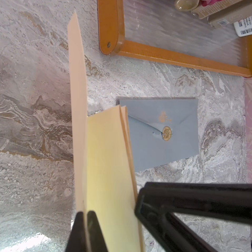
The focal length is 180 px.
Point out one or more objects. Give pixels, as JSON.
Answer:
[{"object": "envelope", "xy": [109, 160]}]

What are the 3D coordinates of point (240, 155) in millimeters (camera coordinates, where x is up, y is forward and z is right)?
(-74, 577, 302)

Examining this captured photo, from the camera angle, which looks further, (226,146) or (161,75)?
(226,146)

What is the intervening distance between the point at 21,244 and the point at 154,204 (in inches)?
6.78

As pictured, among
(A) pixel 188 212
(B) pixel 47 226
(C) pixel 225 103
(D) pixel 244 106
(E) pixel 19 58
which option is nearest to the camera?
(A) pixel 188 212

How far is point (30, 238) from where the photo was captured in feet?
0.606

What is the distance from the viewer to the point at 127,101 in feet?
0.916

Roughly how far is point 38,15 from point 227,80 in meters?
0.494

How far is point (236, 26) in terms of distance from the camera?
50.6cm

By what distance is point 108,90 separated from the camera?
25.9 cm

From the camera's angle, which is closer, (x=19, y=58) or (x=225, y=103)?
(x=19, y=58)

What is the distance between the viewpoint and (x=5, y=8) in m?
0.161

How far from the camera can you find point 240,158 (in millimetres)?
580

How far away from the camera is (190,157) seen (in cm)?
40.9

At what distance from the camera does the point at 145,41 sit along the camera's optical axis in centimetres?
30.9

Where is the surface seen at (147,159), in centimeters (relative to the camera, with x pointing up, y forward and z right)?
(-5.3, 31.8, 3.2)

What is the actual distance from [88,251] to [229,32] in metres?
0.558
